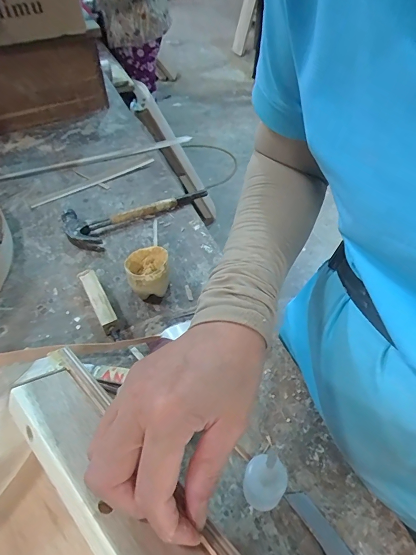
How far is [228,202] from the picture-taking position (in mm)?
2030

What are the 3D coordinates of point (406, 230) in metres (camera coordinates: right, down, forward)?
(0.104, -0.025, 0.188)

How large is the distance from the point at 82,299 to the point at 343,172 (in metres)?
0.381

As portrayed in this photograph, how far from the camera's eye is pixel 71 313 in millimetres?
466

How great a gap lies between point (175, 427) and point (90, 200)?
535mm

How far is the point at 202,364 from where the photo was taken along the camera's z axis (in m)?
0.200

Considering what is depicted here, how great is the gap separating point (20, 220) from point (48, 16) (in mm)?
486

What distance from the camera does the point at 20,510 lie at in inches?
11.10

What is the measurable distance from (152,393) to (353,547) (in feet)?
0.795

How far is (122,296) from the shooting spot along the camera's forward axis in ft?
1.586

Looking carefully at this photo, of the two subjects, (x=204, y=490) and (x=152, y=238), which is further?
(x=152, y=238)

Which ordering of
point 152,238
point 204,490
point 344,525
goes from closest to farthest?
point 204,490, point 344,525, point 152,238

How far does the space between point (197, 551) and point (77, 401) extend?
11.8cm

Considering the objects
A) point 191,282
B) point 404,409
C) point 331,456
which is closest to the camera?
point 404,409

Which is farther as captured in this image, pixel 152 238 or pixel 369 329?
pixel 152 238

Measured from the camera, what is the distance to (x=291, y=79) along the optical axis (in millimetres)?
254

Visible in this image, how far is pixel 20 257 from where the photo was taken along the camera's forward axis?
21.03 inches

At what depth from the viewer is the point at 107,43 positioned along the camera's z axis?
149.9 centimetres

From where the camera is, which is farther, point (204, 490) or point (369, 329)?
point (369, 329)

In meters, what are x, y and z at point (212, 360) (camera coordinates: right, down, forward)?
(0.003, 0.047, 0.203)

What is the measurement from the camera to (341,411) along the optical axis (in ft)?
0.920

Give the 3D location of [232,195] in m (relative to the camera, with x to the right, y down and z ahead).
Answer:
(0.142, -0.475, 2.077)

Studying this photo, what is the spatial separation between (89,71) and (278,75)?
2.335 ft
